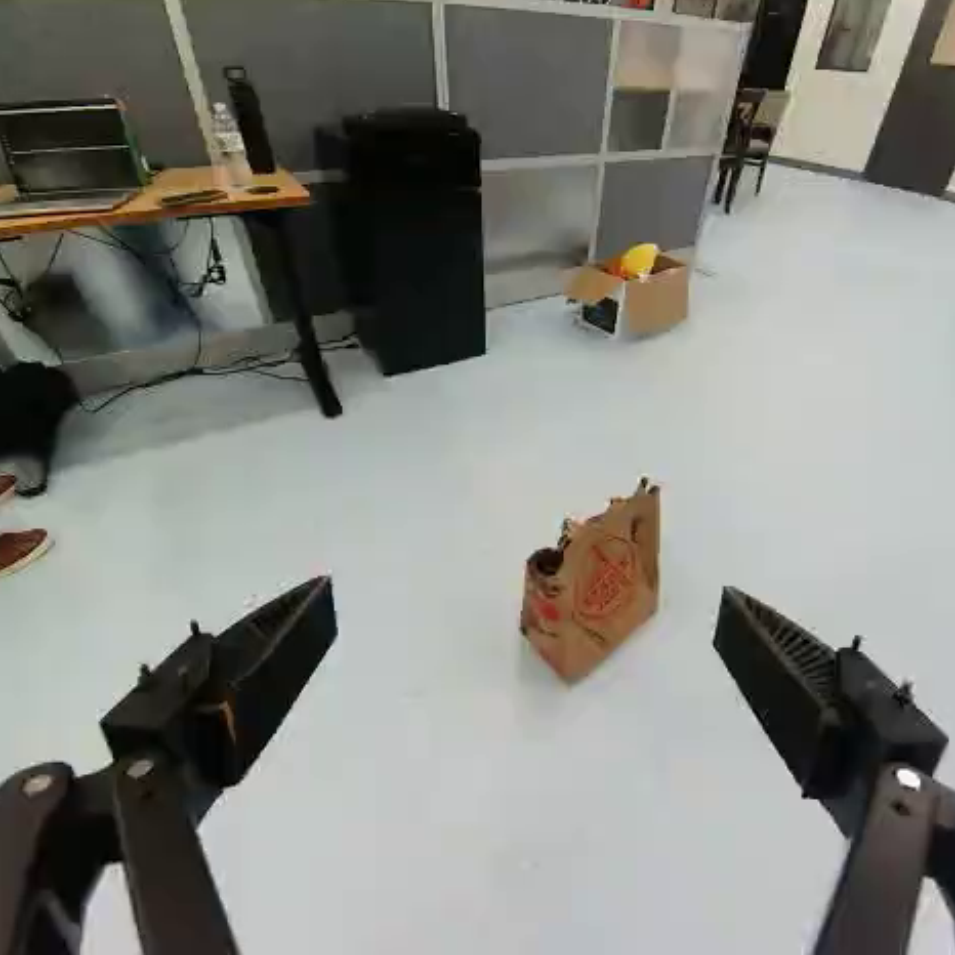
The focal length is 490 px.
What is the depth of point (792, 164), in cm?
690.7
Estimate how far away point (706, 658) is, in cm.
106.7
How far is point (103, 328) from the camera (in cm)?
174.5
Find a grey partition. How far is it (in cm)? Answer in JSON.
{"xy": [355, 62], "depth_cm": 163.6}
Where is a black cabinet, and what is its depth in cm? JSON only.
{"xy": [423, 279], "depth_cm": 179.3}
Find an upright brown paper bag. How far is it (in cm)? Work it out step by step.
Location: (593, 591)
Endpoints: (530, 640), (658, 523)
Span in pixels = sqrt((658 - 530)^2 + (640 - 523)^2) = 173 px
Real span ≈ 36.5 cm
Distance from the camera = focal length * real span / span in pixels = 490 * 36.5 / 173 = 103.4 cm
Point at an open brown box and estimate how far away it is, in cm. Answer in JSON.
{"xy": [656, 302], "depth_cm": 223.5}
